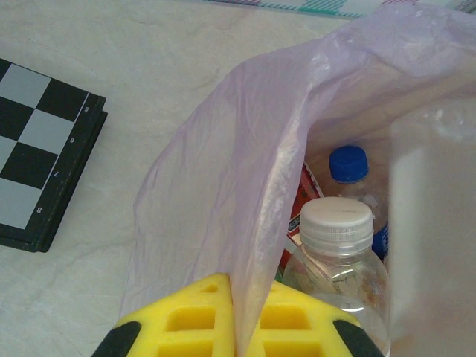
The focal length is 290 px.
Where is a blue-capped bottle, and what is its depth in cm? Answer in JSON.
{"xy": [354, 181], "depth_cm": 24.2}
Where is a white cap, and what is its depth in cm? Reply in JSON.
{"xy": [336, 227], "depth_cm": 15.5}
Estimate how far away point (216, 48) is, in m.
0.45
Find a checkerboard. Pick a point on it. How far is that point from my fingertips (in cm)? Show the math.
Where the fingertips would meet: pixel (236, 289), depth ≈ 9.3 cm
Checkerboard: pixel (52, 120), depth ≈ 31.0 cm
Ahead = object depth − fingertip depth = 31.0 − 9.3 = 21.7 cm
Right of the fingertips ≈ -19.5 cm
Down from the fingertips ≈ -9.8 cm
Straight-line distance = √(ahead² + right² + down²) = √(21.7² + (-19.5)² + (-9.8)²) = 30.8 cm
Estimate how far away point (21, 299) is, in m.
0.30
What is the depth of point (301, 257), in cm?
16.5
